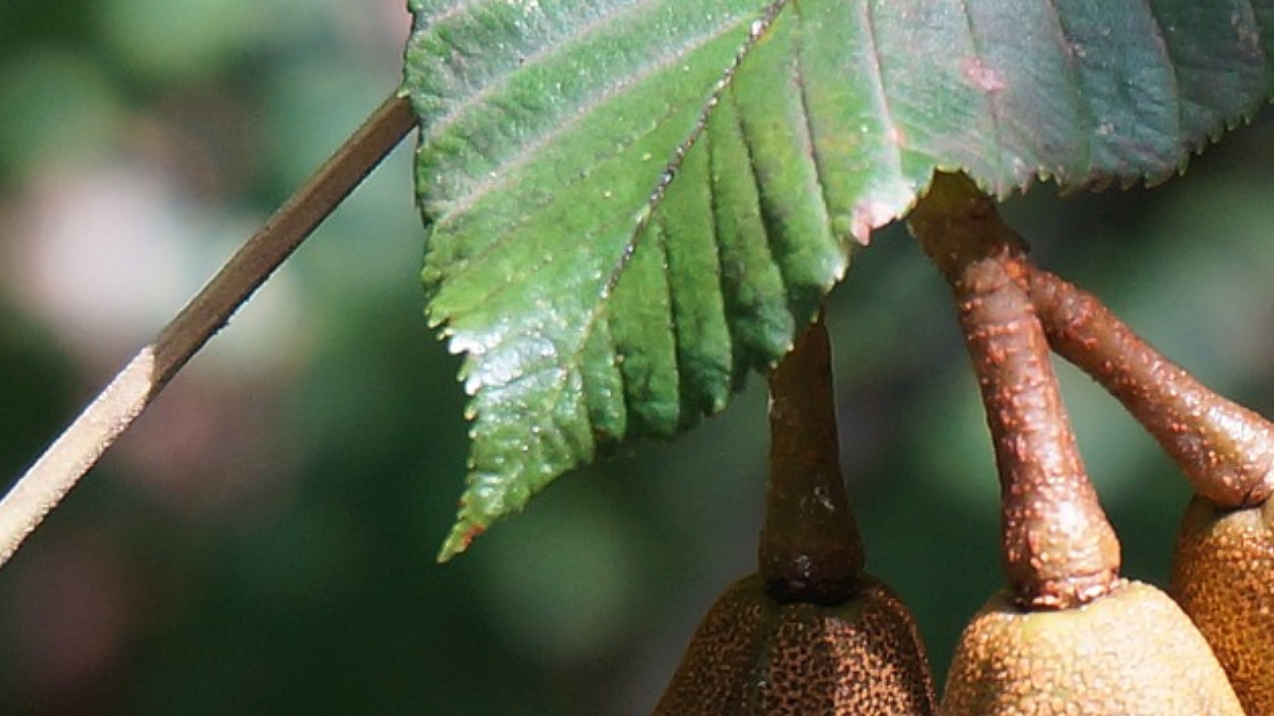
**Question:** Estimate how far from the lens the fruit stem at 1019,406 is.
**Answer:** 0.281 m

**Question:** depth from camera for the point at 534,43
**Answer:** 0.276 m

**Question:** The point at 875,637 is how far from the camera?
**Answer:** 0.310 m

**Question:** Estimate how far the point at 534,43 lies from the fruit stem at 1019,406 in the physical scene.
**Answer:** 0.043 m

